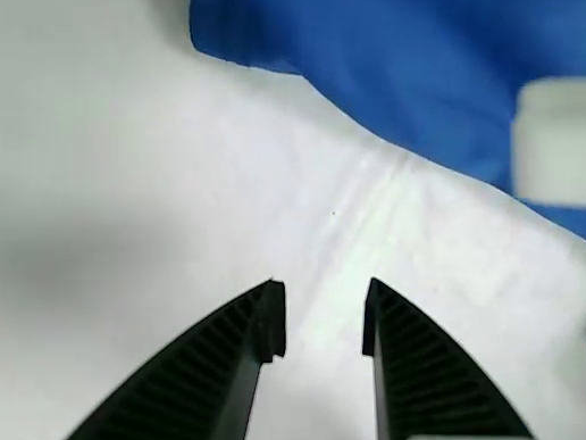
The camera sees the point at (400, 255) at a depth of 19.5 cm.
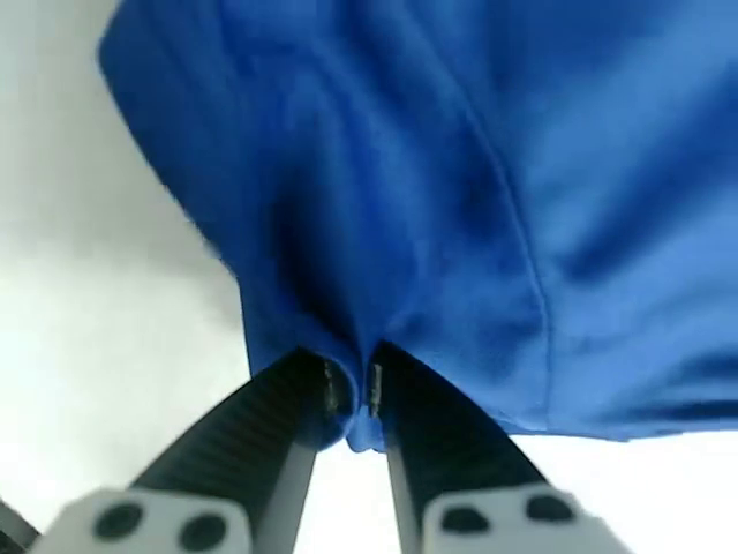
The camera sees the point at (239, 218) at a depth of 12.1 cm.
